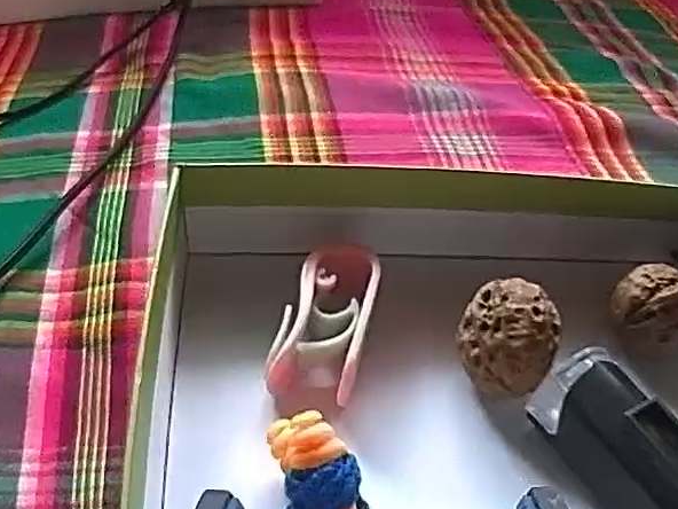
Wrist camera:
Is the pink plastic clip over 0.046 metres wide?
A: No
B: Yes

A

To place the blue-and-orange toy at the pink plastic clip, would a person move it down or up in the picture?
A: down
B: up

B

